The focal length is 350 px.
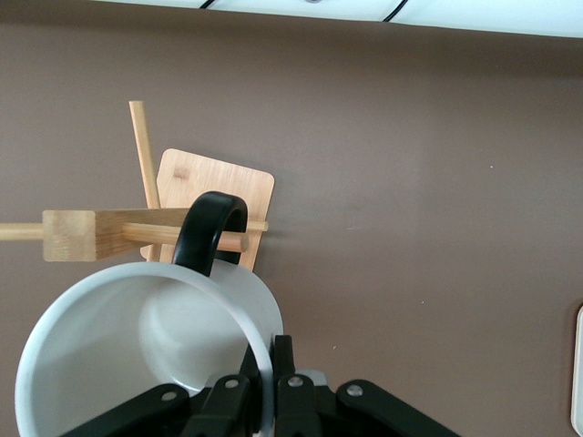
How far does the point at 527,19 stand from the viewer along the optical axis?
51.9 cm

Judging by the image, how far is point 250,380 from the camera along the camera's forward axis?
0.409 ft

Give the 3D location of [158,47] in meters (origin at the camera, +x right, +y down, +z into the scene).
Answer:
(-0.192, -0.246, 0.494)

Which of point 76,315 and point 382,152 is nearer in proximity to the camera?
point 76,315

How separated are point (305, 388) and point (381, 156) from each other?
440 mm

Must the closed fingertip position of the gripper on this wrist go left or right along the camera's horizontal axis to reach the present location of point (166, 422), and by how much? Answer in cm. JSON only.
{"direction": "left", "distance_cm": 2.8}

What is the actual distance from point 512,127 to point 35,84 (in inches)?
27.06

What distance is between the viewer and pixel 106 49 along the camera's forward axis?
1.612 feet

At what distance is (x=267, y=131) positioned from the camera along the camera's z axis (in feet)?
1.65

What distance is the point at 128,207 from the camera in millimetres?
502

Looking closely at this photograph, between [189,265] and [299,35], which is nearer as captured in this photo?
[189,265]

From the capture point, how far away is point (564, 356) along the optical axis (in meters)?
0.53

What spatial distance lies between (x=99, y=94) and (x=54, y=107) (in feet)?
0.22

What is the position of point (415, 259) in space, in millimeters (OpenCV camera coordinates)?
(178, 54, 517)

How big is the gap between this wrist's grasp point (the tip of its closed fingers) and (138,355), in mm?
72

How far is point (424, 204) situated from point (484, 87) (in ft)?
0.63

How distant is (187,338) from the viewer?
0.19m

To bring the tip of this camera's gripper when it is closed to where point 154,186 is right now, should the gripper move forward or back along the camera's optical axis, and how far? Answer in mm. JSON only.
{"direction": "forward", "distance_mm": 111}

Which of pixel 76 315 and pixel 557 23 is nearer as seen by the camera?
pixel 76 315

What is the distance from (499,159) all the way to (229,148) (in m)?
0.40

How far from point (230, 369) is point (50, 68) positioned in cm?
51.6

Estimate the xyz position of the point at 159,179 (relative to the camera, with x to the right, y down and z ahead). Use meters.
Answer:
(-0.188, -0.060, 0.493)

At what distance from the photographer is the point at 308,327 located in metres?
0.52

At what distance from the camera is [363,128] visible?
508mm

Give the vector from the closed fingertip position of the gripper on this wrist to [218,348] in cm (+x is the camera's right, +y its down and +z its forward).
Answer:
(-3.3, 0.9, 3.5)
